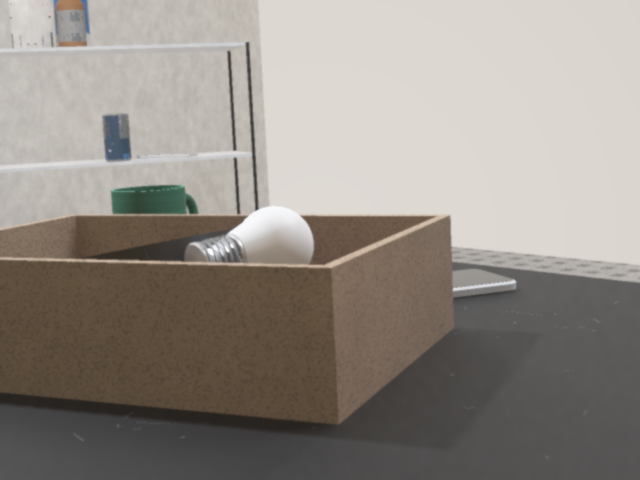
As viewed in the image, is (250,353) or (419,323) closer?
(250,353)

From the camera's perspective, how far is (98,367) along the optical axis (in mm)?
507

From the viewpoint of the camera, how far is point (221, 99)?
17.754 feet

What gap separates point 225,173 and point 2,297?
4.967 m

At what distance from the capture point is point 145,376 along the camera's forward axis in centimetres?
49.6

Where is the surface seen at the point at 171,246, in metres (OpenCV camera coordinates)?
(-0.087, 0.004, 0.564)

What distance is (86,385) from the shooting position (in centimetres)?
51.2

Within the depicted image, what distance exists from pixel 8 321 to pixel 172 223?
7.72 inches

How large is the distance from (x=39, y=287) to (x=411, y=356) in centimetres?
21.0

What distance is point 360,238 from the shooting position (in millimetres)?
647

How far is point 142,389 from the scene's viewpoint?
49.8 centimetres

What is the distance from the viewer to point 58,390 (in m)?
0.520

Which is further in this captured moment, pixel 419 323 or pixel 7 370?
pixel 419 323

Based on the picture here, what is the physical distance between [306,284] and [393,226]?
195 mm

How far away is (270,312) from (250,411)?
52 millimetres

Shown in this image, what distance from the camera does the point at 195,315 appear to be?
0.478 metres

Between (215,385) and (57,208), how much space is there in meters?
3.912

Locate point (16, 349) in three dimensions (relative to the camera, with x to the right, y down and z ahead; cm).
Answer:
(-16.6, 6.0, 52.8)

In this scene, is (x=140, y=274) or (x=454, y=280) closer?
(x=140, y=274)

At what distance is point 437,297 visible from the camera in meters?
0.601

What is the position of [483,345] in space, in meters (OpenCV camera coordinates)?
(0.099, 0.064, 0.587)

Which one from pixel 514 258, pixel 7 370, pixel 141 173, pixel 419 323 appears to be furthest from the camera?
pixel 514 258

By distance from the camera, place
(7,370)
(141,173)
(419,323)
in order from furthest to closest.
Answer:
(141,173) → (419,323) → (7,370)
